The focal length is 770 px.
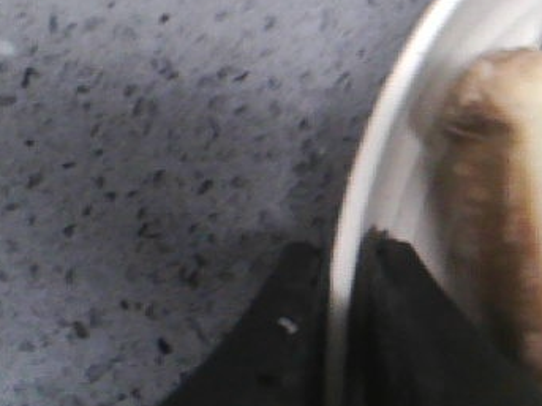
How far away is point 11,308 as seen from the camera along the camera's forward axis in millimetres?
124

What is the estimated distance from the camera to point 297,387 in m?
0.083

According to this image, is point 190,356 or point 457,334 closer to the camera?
point 457,334

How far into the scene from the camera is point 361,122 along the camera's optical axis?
5.49 inches

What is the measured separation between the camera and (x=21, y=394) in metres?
0.123

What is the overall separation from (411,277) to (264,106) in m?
0.045

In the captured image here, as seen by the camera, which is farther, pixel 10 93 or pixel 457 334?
pixel 10 93

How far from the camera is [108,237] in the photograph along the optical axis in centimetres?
12.8

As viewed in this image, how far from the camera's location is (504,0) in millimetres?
144

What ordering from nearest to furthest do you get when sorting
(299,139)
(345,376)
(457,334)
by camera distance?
(457,334), (345,376), (299,139)

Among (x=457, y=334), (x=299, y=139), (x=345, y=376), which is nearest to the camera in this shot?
(x=457, y=334)

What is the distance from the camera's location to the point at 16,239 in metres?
0.125

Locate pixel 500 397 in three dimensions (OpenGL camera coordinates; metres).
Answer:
(0.022, -0.019, -0.077)

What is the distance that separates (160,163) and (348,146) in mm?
33

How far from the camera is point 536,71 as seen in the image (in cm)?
12.0

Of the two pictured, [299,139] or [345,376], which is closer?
[345,376]

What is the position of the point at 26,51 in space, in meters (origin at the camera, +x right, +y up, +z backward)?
(-0.039, 0.025, -0.128)

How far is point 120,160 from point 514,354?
70mm

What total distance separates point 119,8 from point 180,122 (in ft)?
0.072

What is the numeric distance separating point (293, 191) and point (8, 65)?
50 millimetres

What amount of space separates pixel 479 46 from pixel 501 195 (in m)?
0.035

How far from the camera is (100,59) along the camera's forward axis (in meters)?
0.130

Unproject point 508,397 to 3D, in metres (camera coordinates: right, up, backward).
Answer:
(0.023, -0.019, -0.077)
